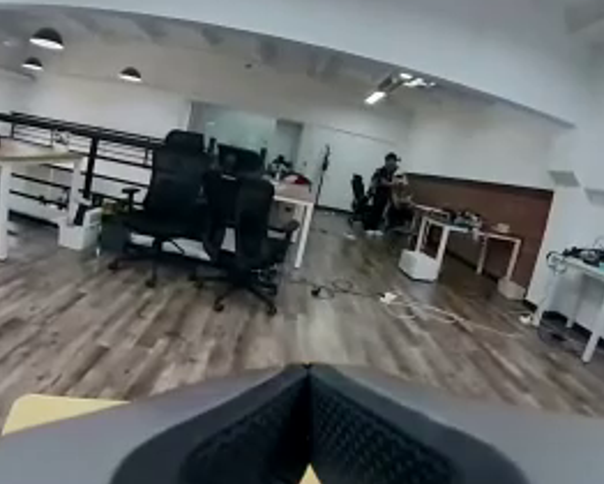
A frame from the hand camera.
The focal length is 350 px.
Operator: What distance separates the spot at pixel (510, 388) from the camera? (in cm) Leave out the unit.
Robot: 197.6
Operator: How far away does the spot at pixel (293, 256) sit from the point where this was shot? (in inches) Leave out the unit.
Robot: 156.3
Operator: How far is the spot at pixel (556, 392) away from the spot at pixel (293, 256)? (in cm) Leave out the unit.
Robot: 281.7
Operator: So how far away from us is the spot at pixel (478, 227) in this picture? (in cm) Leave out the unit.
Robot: 410.6
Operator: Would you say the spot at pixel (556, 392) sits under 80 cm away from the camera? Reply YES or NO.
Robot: NO
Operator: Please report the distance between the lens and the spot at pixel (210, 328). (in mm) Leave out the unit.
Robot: 2073
